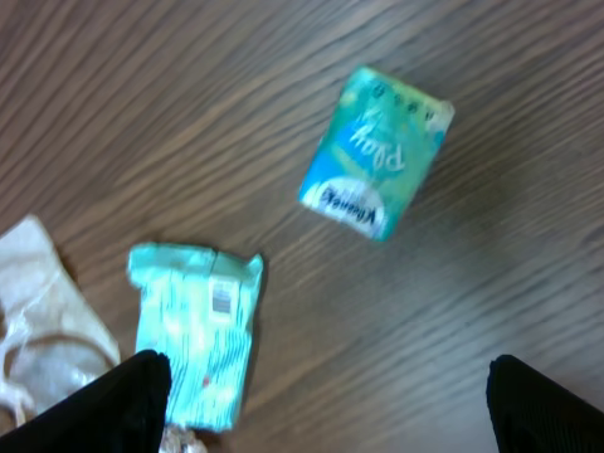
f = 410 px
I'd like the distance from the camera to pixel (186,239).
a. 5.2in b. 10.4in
b. 10.4in
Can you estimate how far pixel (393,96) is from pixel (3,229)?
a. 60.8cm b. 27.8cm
b. 27.8cm
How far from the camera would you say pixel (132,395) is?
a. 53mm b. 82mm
b. 82mm
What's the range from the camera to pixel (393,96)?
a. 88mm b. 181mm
b. 181mm
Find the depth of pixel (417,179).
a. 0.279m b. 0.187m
b. 0.187m
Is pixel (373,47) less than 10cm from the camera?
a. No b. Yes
a. No
